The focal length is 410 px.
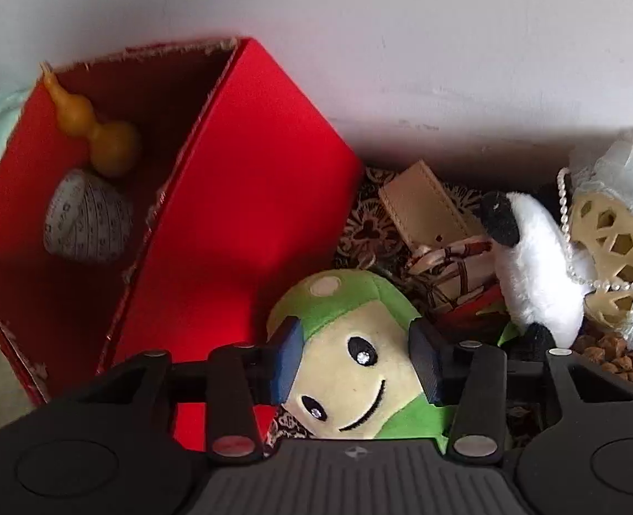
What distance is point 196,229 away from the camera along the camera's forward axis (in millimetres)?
175

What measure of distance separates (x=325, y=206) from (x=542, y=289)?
14.1cm

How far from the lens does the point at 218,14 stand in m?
0.197

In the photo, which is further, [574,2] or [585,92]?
[585,92]

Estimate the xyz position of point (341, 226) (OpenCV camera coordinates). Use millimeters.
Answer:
(16, -20, 274)

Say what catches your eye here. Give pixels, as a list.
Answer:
- grey ball [86,227]
- green plush toy [354,364]
- yellow gourd [97,130]

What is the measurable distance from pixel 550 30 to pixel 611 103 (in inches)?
2.02

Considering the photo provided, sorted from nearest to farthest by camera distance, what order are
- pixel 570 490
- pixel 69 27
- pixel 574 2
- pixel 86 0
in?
1. pixel 570 490
2. pixel 574 2
3. pixel 86 0
4. pixel 69 27

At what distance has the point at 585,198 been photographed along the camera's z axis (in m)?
0.159

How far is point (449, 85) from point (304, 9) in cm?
8.4

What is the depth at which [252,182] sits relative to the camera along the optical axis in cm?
19.8

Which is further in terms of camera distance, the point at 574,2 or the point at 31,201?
the point at 31,201

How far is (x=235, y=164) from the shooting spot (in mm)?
187

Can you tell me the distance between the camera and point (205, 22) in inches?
8.20

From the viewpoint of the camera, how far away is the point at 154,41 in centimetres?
24.5

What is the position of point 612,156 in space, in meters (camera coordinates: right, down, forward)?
(0.138, -0.046, 0.153)

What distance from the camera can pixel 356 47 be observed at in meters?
0.189

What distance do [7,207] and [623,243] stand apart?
0.470m
